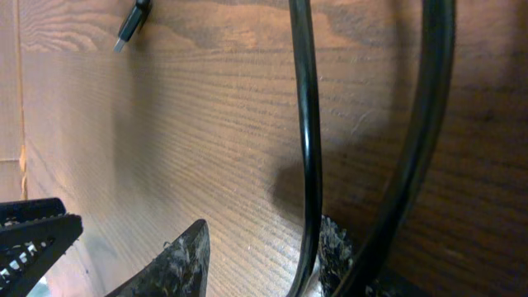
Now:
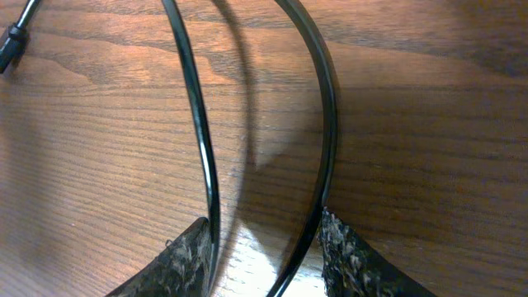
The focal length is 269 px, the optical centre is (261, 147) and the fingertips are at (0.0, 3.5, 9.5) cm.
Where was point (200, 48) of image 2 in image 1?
[319, 2]
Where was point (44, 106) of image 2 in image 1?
[155, 71]
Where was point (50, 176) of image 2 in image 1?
[156, 138]
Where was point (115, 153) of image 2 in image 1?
[212, 121]
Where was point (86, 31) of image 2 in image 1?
out of view
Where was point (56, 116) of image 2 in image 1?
[164, 81]
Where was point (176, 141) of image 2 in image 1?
[278, 115]
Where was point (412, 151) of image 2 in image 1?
out of view
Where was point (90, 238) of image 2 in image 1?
[184, 201]
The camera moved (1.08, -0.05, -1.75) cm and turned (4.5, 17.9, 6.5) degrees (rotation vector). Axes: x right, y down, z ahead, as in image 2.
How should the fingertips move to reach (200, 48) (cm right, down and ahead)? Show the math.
Match in image 1: (319, 2)
Lens distortion: small
Corrected for the turn = (319, 2) rotated by (-4.5, -17.9, -6.5) degrees = (219, 29)
Shift in x = 219 - 200 = 19 px
Pixels from centre = 219 - 261 = -42 px
Depth = (focal length * move right - pixels from centre * move ahead) / shift = (269 * 1.08 - (-42) * (-1.75)) / 19 = (290.52 - 73.5) / 19 = 217.02 / 19 = 11.4 cm
Right of the camera = (x - centre x) * depth / focal length = (200 - 261) * 11.4 / 269 = -2.6 cm
Down from the camera = (y - centre y) * depth / focal length = (48 - 147) * 11.4 / 269 = -4.2 cm
From the fingertips = (right, down, depth) - fingertips = (-2.6, -4.2, 11.4) - (0.0, 3.5, 9.5) = (-2.6, -7.7, 1.9) cm
Between the fingers? no
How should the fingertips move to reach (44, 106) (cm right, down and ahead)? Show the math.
Match in image 1: (155, 71)
Lens distortion: small
Corrected for the turn = (155, 71) rotated by (-4.5, -17.9, -6.5) degrees = (35, 100)
Shift in x = 35 - 44 = -9 px, too small to triangulate
Depth ~ 16.1 cm
Right of the camera ~ -13.2 cm
Down from the camera ~ -2.5 cm
From the fingertips = (right, down, depth) - fingertips = (-13.2, -2.5, 16.1) - (0.0, 3.5, 9.5) = (-13.2, -6.0, 6.6) cm
Between the fingers? no
